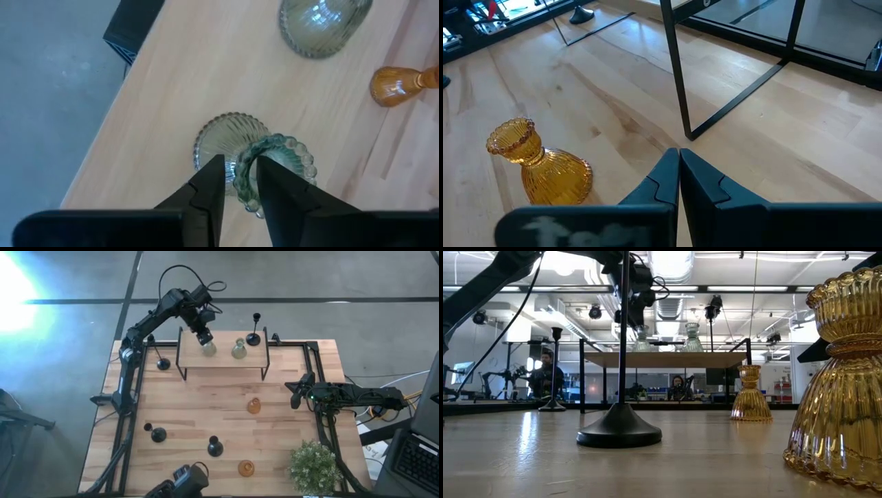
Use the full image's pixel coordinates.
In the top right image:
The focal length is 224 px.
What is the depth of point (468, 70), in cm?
50.3
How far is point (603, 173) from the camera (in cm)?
25.0
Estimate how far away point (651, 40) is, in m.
0.452
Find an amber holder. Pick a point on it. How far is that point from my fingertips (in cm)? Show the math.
Where the fingertips would meet: at (683, 160), depth ~ 10.9 cm
Amber holder: at (540, 170), depth ~ 20.9 cm
Forward = object depth - fingertip depth = 20.9 - 10.9 = 10.0 cm
Right of the fingertips ~ -12.5 cm
Down from the fingertips ~ 2.6 cm
Straight-line distance = sqrt(forward**2 + right**2 + down**2) = sqrt(10.0**2 + (-12.5)**2 + 2.6**2) = 16.2 cm
